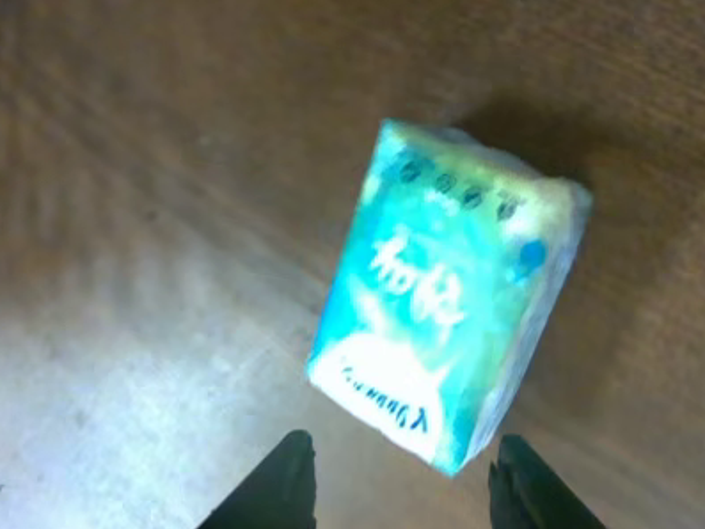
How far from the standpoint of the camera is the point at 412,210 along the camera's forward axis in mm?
126

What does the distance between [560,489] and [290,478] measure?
35mm

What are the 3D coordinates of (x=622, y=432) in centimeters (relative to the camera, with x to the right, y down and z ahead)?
(7.0, 4.3, 14.4)

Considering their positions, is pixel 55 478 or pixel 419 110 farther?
pixel 55 478

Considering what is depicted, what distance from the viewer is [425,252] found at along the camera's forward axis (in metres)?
0.125

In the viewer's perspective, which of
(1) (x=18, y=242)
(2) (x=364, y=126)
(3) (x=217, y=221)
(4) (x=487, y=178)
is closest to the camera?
(4) (x=487, y=178)

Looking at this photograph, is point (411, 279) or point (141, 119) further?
point (141, 119)

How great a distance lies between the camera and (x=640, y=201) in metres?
0.136

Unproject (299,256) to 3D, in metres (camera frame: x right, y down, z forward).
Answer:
(-0.017, -0.003, 0.195)

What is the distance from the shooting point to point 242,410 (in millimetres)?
216

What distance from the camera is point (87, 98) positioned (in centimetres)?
24.7

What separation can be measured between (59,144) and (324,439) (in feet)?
0.571

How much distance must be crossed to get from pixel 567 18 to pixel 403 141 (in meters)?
0.056

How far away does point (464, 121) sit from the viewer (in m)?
0.159

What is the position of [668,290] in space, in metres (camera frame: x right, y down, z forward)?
(0.077, 0.006, 0.135)

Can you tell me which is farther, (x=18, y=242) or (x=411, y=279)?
(x=18, y=242)

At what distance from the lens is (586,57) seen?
0.139 m

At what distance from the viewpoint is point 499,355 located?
4.81 inches

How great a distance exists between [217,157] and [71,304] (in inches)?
4.32

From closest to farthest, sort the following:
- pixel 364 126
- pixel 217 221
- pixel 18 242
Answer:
pixel 364 126, pixel 217 221, pixel 18 242

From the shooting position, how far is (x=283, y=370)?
0.204 meters

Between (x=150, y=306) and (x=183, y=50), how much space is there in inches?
3.93

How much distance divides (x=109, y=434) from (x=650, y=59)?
252 mm
